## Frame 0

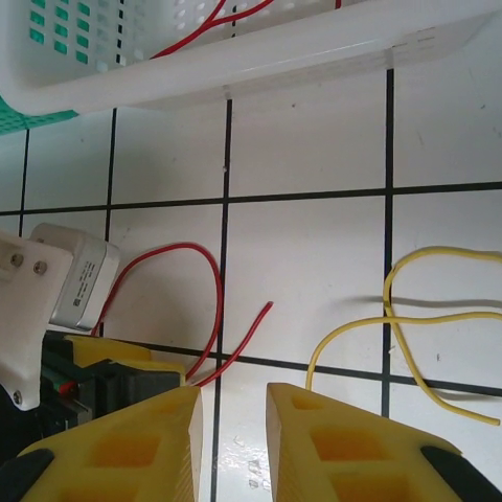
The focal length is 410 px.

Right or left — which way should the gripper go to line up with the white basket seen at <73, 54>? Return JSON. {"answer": "left"}
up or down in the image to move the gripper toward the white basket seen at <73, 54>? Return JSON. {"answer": "up"}
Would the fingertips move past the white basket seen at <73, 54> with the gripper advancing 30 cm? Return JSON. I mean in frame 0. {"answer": true}
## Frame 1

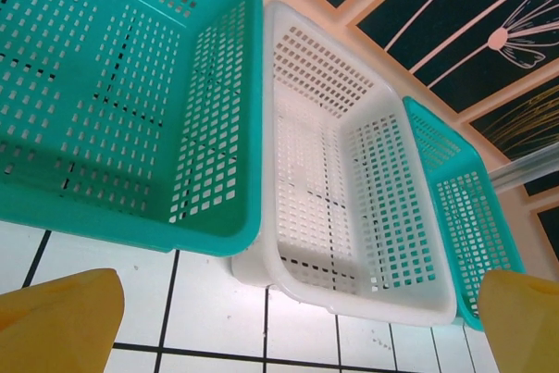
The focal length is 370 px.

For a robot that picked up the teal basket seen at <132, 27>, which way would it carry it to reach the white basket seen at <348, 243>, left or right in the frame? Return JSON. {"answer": "right"}
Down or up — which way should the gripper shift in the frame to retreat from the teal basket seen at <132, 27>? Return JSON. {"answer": "down"}
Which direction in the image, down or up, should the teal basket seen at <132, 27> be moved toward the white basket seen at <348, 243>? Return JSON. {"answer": "down"}
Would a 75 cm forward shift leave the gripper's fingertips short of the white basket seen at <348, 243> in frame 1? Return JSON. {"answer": false}
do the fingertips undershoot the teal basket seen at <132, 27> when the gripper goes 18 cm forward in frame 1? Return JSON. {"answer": true}
